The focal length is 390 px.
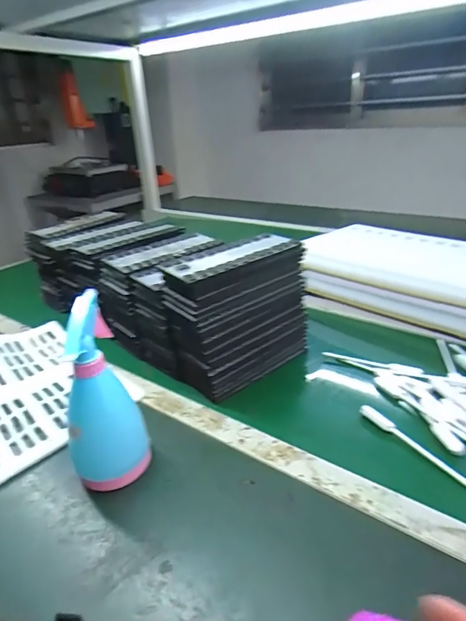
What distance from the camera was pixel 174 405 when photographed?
54.0 centimetres

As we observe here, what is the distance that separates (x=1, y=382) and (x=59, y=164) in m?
1.941

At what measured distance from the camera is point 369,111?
81.68 inches

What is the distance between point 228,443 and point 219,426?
34mm

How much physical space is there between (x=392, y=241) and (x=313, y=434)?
1.834 ft

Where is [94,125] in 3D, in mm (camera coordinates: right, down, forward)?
(-726, -971, 2025)

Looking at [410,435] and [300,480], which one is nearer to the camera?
[300,480]

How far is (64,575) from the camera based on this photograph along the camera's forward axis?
0.348m

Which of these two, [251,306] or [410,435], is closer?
[410,435]

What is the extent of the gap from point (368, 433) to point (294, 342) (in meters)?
0.186

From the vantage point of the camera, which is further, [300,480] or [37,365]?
[37,365]

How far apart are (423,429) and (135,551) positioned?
0.355 meters

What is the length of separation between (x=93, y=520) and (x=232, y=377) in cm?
24.3

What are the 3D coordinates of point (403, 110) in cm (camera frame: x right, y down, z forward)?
(91.0, -106.5, 206.2)

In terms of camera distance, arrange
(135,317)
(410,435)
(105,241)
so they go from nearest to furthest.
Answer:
1. (410,435)
2. (135,317)
3. (105,241)

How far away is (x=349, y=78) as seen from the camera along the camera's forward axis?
82.50 inches

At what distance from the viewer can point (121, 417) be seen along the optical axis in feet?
1.335

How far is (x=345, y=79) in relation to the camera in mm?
2106

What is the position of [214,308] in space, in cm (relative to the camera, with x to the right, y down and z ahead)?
(-2.4, -0.2, 49.9)

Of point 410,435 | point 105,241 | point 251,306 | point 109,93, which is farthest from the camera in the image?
point 109,93

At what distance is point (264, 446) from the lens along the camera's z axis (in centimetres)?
46.6

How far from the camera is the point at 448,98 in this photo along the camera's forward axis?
192.2cm

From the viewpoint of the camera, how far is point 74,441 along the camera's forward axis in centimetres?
40.2
